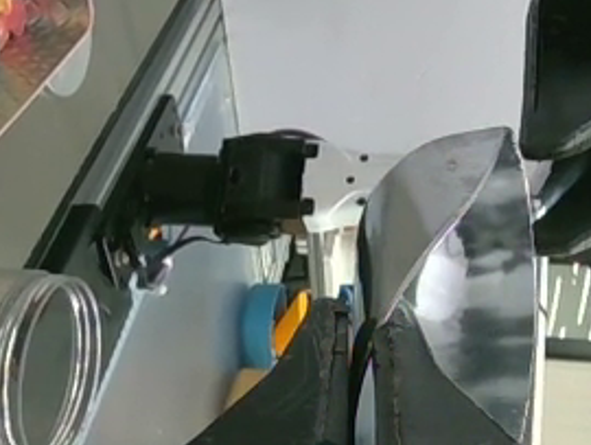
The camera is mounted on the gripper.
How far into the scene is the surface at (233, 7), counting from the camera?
37.7 inches
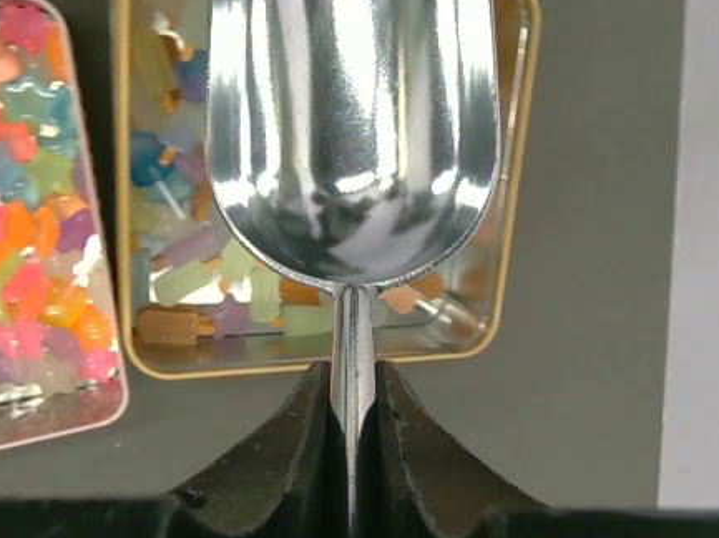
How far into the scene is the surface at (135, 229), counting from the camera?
11.6 inches
